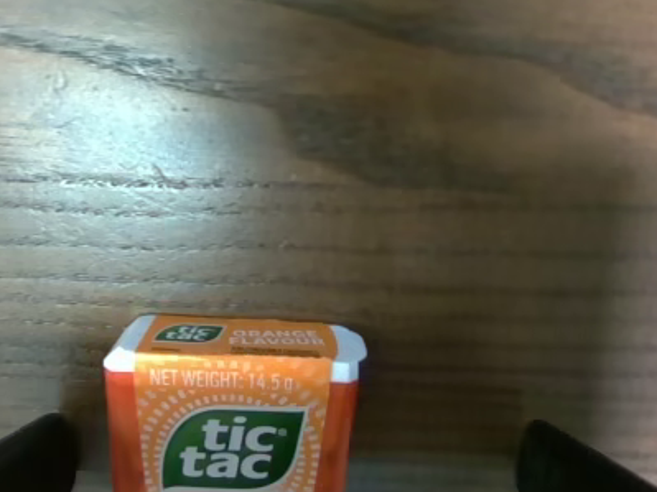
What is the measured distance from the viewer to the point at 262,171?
0.08 meters

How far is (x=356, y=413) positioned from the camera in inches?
3.75

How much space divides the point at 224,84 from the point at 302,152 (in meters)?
0.01

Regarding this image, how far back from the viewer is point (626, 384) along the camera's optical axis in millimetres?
99

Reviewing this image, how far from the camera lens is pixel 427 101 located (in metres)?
0.08

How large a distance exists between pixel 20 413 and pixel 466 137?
88 mm

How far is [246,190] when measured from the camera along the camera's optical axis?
0.08 m

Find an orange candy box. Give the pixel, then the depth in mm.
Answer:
[234,435], 79 mm

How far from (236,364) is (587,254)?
6.1cm

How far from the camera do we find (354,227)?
0.09 meters

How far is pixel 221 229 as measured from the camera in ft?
0.28

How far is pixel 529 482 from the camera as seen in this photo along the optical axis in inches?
3.59

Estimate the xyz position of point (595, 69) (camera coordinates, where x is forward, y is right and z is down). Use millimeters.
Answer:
(85, 40, -27)

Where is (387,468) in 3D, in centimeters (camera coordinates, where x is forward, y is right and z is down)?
(9.9, 1.1, 4.1)
